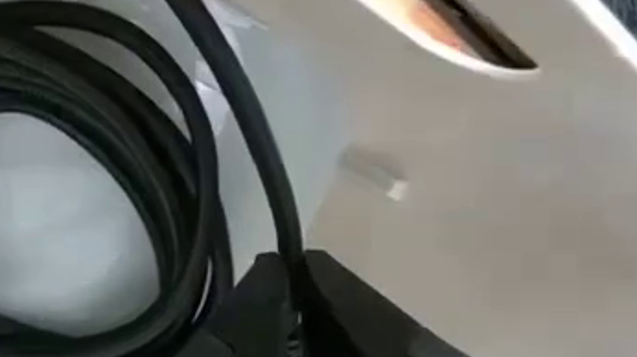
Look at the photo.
The z-distance from the camera to the spot at (80, 94) is 12.6 centimetres.
The scene depth at the spot at (256, 286) is 8.8 centimetres.
The depth gap between the spot at (356, 322) and the farther spot at (10, 61) is 4.3 centimetres.
Between the spot at (324, 352) and the spot at (181, 299), the one closer to the camera is the spot at (324, 352).
Looking through the camera, the spot at (418, 339) is about 7.4 centimetres away.
The distance separating the spot at (10, 61) and the spot at (80, 94) is roughly 1.6 centimetres.
